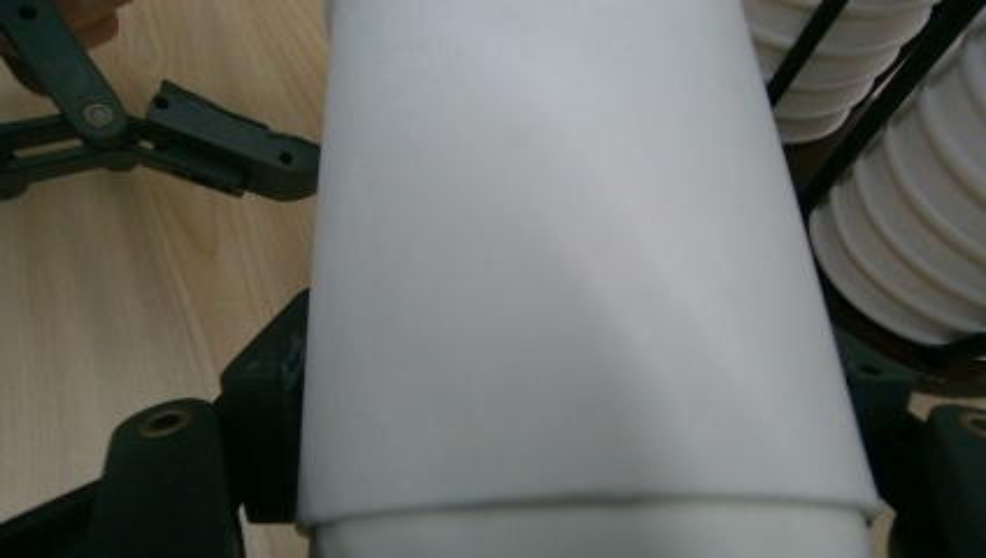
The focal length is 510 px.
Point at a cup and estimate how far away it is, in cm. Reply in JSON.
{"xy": [570, 289], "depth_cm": 6.0}
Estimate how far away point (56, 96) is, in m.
0.10
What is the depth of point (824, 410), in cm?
6.4
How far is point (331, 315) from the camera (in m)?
0.07
